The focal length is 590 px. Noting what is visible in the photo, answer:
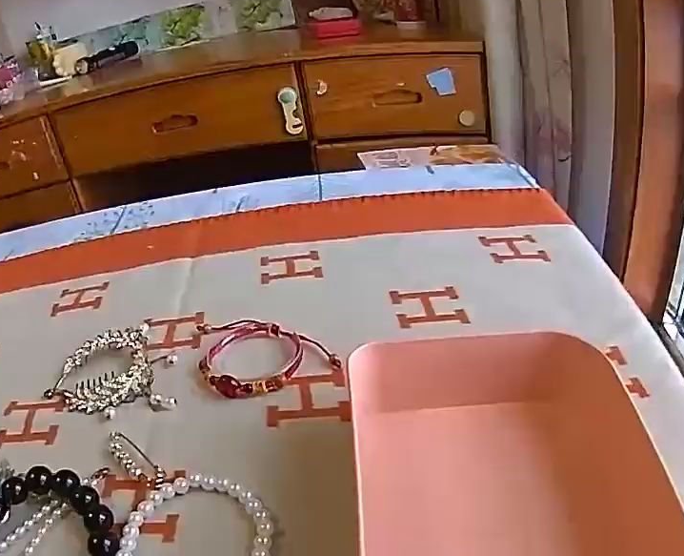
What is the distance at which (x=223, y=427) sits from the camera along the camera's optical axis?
300 mm

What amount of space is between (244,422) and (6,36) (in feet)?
5.209

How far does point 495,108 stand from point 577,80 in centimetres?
16.8

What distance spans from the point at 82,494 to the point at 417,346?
0.585 feet

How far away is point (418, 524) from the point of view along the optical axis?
0.769 ft

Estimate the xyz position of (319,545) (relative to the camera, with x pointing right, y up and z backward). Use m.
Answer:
(-0.007, -0.113, -0.232)

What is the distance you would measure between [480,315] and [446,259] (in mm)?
73

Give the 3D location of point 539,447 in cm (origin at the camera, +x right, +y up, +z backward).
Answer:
(10.0, -7.6, -26.8)

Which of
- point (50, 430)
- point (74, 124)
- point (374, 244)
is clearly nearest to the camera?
point (50, 430)

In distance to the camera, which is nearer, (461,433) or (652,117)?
(461,433)

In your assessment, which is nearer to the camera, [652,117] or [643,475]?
[643,475]

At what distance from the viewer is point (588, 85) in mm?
916

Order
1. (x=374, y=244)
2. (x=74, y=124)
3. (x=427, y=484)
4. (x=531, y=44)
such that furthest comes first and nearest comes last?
1. (x=74, y=124)
2. (x=531, y=44)
3. (x=374, y=244)
4. (x=427, y=484)

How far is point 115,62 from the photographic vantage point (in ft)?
4.541

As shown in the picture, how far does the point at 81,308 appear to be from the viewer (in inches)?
16.78

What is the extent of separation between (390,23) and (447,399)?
1127mm

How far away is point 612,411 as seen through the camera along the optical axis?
0.809ft

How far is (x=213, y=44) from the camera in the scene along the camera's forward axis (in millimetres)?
1327

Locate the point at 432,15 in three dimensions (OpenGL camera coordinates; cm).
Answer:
(22.3, 58.1, -118.7)

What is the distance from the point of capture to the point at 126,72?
115.8cm

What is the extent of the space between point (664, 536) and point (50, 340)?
1.331 ft

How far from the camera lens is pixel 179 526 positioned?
0.796 feet

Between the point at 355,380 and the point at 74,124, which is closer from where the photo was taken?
the point at 355,380
